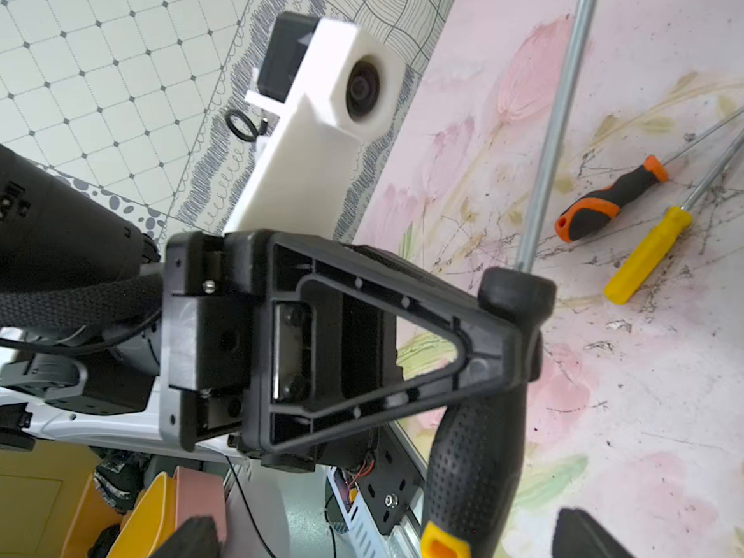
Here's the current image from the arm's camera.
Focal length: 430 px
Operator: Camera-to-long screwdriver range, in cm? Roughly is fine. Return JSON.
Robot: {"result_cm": 12}
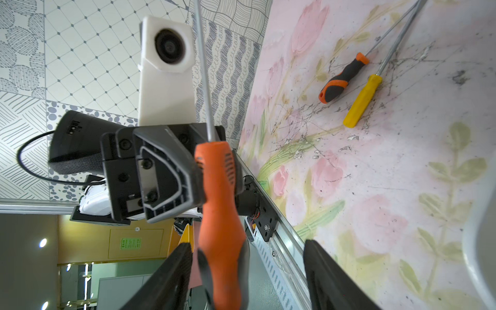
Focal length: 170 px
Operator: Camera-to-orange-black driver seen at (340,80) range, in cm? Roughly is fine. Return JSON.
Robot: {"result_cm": 26}
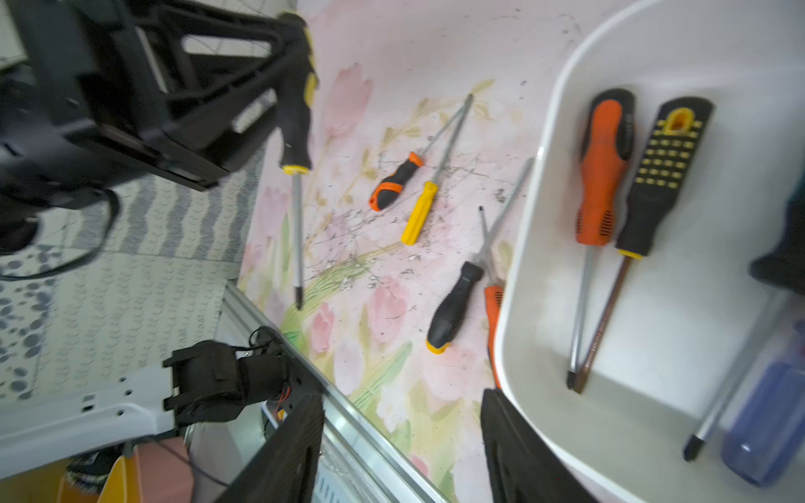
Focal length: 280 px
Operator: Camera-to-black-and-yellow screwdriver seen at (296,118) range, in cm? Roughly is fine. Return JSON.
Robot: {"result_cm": 16}
